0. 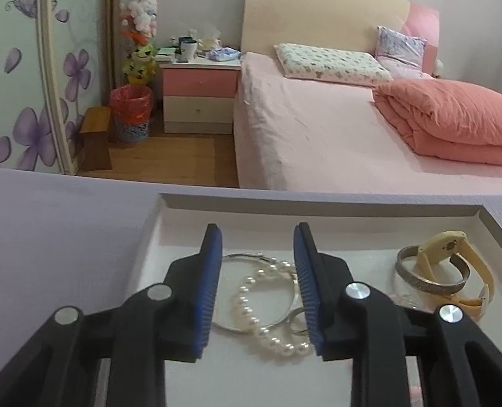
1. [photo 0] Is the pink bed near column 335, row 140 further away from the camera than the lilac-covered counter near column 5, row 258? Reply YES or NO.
YES
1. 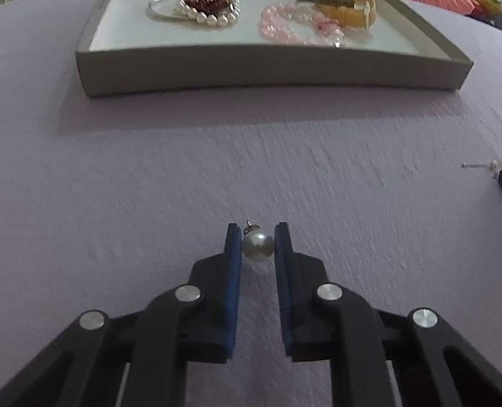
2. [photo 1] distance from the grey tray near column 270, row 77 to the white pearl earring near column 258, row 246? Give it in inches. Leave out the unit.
4.7
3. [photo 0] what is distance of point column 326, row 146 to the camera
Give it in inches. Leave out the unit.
40.6
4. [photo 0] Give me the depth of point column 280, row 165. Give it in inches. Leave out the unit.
36.1
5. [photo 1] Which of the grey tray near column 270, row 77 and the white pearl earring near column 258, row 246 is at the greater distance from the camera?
grey tray
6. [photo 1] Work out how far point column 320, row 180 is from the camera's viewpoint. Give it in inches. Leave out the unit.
6.4
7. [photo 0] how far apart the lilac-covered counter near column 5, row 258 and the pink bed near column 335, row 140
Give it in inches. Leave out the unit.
41.4
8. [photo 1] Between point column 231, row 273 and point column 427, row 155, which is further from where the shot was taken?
point column 427, row 155
